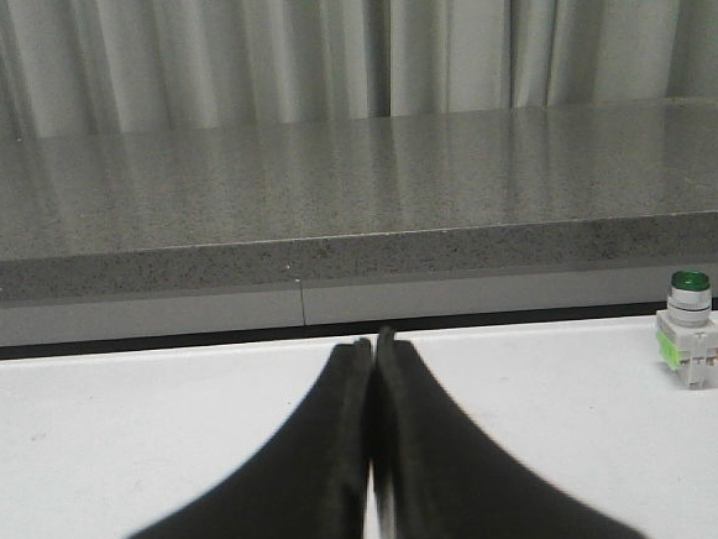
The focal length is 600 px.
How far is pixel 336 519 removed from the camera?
2.61 inches

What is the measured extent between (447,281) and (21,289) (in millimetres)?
366

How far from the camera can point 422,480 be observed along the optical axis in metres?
0.073

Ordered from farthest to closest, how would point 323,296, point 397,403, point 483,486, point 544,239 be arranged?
point 323,296, point 544,239, point 397,403, point 483,486

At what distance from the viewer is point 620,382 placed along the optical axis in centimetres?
45.2

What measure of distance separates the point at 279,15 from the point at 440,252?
0.701 m

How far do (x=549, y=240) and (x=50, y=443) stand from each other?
16.16 inches

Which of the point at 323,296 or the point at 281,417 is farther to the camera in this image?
the point at 323,296

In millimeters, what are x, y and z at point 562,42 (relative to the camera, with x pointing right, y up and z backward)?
(361, 402, -1055)

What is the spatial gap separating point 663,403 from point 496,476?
409 mm

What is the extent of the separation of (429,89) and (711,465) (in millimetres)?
884

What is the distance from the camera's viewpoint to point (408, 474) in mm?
76

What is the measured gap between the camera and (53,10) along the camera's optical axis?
1.057 metres

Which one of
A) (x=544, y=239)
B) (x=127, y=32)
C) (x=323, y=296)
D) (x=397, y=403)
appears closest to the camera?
(x=397, y=403)

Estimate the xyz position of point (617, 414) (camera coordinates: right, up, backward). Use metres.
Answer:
(0.177, -0.099, -0.419)

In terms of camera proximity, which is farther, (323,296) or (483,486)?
(323,296)

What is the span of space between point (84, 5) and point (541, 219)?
3.057ft

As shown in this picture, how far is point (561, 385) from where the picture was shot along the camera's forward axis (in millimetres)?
456

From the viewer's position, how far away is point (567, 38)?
1.057 meters

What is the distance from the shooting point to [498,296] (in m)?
0.542

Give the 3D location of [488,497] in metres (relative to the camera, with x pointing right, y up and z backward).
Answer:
(0.014, -0.025, -0.069)

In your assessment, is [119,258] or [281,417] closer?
[281,417]

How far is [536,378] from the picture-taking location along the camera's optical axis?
465mm
